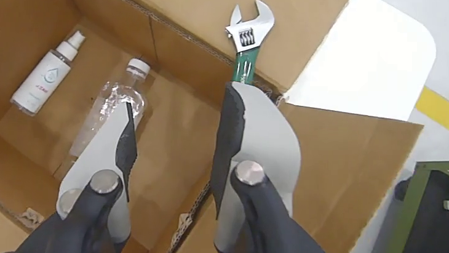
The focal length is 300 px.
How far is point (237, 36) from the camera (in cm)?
26.6
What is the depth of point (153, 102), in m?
0.435
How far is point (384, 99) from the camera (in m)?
0.433
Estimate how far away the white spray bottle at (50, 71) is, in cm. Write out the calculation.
Physical span ~ 13.5 cm
Edge pixels: (20, 109), (81, 33)
Span in the image = sqrt((81 - 20)**2 + (109 - 33)**2) = 97 px
Depth = focal length * physical span / span in the image = 300 * 13.5 / 97 = 41.8 cm
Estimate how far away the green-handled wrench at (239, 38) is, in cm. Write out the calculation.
Physical span ~ 3.2 cm
Edge pixels: (227, 34), (260, 46)
Span in the image = sqrt((260 - 227)**2 + (46 - 34)**2) = 35 px
Depth = focal length * physical span / span in the image = 300 * 3.2 / 35 = 27.4 cm
